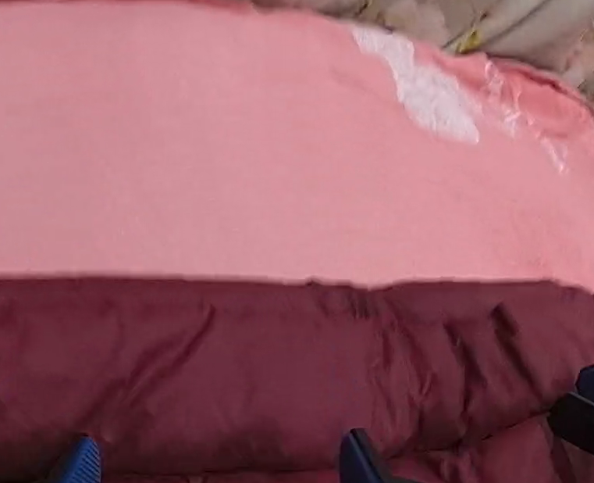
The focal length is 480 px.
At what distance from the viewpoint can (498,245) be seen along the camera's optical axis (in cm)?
40.0

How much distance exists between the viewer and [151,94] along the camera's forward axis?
1.306 ft

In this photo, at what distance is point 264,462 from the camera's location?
0.126 meters

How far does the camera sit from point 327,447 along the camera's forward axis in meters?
0.134

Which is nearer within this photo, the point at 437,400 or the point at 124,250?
the point at 437,400

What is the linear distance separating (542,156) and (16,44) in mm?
692

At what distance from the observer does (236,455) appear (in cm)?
12.3

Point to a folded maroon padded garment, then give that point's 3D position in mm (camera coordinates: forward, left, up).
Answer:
(186, 366), at (133, 32, -36)

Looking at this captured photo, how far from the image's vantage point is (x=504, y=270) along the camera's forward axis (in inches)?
14.74

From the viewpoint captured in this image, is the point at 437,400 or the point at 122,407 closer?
the point at 122,407

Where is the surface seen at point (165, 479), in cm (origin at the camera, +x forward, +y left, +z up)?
(11.6, 3.5, -6.5)

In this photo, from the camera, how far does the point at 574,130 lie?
32.30 inches

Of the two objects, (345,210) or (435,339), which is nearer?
(435,339)

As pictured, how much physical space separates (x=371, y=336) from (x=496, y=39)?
81.0 cm

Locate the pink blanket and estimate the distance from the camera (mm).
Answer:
(139,156), 334 mm

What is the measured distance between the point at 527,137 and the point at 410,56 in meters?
0.214

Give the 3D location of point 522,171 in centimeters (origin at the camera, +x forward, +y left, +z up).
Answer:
(56.2, -28.9, 9.5)

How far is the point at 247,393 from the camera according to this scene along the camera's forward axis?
0.440 ft

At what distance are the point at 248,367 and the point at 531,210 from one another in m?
0.444
